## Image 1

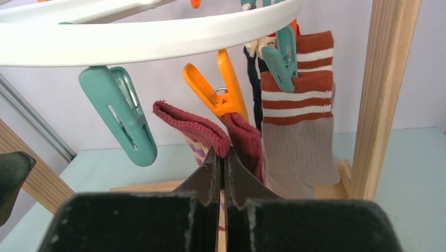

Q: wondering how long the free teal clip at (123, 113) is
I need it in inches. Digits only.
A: 2
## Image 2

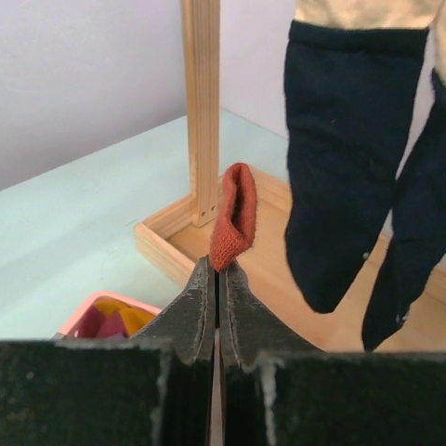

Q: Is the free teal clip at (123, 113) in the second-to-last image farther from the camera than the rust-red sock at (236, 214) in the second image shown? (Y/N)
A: N.
